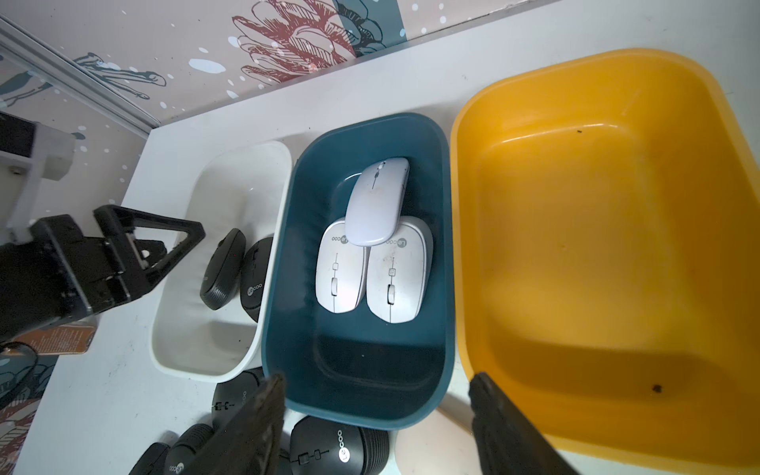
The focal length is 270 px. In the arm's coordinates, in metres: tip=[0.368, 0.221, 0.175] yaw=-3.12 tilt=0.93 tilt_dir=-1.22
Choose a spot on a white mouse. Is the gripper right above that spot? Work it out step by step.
White mouse: at (399, 258)
Going straight down, the gripper lands at: (436, 373)
Gap right in the image: about -0.034 m
Gap up in the image: about 0.088 m
Image right, in the arm's axes = (cos(yaw), sin(yaw)) = (cos(-3.12), sin(-3.12)) = (-1.000, -0.022)
Image up, in the arm's axes = (-sin(yaw), cos(yaw)) = (0.022, -1.000)
Move = gap right * image right + gap up * image up = -0.034 * (-1.000, -0.022) + 0.088 * (0.022, -1.000) = (0.036, -0.087) m
New position = tip + move = (0.368, 0.221) + (0.036, -0.087) = (0.404, 0.134) m
Length of the move = sqrt(0.036^2 + (-0.087)^2) = 0.094 m
Lined up (within 0.02 m)? 0.094 >= 0.02, so no
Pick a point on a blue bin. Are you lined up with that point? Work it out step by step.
Blue bin: at (365, 370)
Going straight down, the gripper lands at: (436, 373)
Gap right in the image: about -0.080 m
Gap up in the image: about -0.002 m
Image right, in the arm's axes = (cos(yaw), sin(yaw)) = (cos(-3.12), sin(-3.12)) = (-1.000, -0.022)
Image up, in the arm's axes = (-sin(yaw), cos(yaw)) = (0.022, -1.000)
Move = gap right * image right + gap up * image up = -0.080 * (-1.000, -0.022) + (-0.002) * (0.022, -1.000) = (0.080, 0.004) m
New position = tip + move = (0.368, 0.221) + (0.080, 0.004) = (0.448, 0.225) m
Length of the move = sqrt(0.080^2 + 0.004^2) = 0.080 m
Lined up (within 0.02 m)? 0.080 >= 0.02, so no
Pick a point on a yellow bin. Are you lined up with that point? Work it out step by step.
Yellow bin: at (605, 177)
Going straight down, the gripper lands at: (436, 373)
Gap right in the image: about 0.145 m
Gap up in the image: about 0.145 m
Image right, in the arm's axes = (cos(yaw), sin(yaw)) = (cos(-3.12), sin(-3.12)) = (-1.000, -0.022)
Image up, in the arm's axes = (-sin(yaw), cos(yaw)) = (0.022, -1.000)
Move = gap right * image right + gap up * image up = 0.145 * (-1.000, -0.022) + 0.145 * (0.022, -1.000) = (-0.142, -0.148) m
New position = tip + move = (0.368, 0.221) + (-0.142, -0.148) = (0.226, 0.073) m
Length of the move = sqrt((-0.142)^2 + (-0.148)^2) = 0.205 m
Lined up (within 0.02 m)? 0.205 >= 0.02, so no
